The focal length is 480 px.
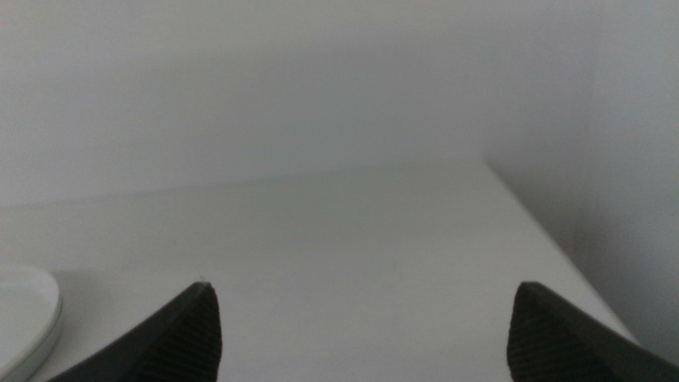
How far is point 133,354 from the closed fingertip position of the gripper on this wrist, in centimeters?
5.5

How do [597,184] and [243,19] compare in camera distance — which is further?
[597,184]

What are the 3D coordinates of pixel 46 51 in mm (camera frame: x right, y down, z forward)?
(-340, -168, 571)

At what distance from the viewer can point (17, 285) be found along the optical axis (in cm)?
46.2

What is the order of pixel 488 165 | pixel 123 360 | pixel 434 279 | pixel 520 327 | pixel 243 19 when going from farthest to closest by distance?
1. pixel 488 165
2. pixel 243 19
3. pixel 434 279
4. pixel 520 327
5. pixel 123 360

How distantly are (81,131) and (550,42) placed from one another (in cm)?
59.9

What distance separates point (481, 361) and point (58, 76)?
0.566 metres

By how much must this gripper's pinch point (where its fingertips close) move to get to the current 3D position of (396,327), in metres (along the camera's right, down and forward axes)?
(0.043, 0.073, 0.256)

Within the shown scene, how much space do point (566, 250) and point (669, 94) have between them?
1.027 ft

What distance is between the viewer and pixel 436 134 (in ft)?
2.092

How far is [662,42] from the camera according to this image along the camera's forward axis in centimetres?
48.2

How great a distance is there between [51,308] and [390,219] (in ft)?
1.105

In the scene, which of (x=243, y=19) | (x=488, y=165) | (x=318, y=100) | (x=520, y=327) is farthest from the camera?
(x=488, y=165)

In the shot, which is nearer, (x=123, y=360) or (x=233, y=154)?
(x=123, y=360)

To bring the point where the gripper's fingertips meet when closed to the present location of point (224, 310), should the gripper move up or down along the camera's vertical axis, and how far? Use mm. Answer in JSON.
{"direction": "down", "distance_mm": 69}

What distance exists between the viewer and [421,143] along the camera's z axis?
2.108 feet

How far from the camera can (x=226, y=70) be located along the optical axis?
23.31 inches

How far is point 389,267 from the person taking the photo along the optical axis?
17.63 inches

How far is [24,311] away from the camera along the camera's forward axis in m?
0.426

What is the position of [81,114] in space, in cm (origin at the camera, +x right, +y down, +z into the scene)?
(-31.8, -10.0, 60.9)

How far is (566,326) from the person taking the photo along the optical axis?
0.304 feet

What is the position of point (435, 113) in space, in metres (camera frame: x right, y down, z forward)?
(0.134, -0.105, 0.624)

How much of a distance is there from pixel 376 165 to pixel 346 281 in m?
0.255

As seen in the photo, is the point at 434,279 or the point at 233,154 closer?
the point at 434,279

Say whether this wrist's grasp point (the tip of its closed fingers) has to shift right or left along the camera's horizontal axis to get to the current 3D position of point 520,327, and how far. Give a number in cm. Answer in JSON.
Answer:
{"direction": "right", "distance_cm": 3.6}

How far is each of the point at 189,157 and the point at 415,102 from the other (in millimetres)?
307

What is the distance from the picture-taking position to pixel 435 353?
347mm
